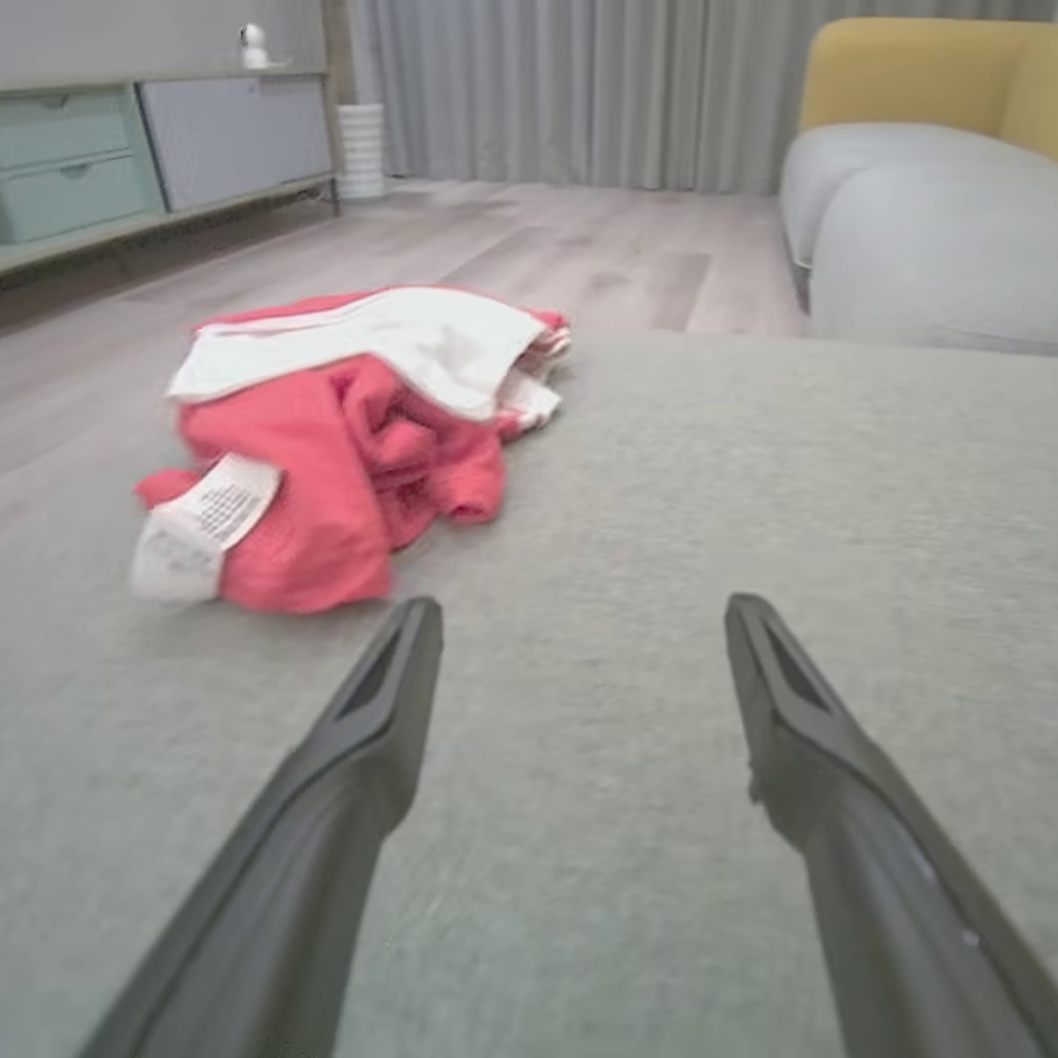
### How wide is the white label located at (202, 523) from the gripper's point of view? I need it in centimeters. Number only.
2.6

### How long is the white label located at (202, 523), as best you can tell? I need it in centimeters. Number only.
5.0

### Which is the more faraway one, the white label located at (202, 523) or the fabric located at (979, 259)?
fabric

